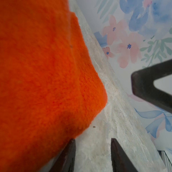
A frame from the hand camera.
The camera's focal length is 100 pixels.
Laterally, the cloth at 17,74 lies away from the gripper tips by 0.052 meters to the left.
